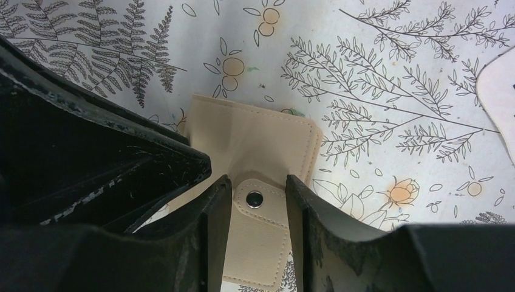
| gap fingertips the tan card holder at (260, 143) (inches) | 0.9 |
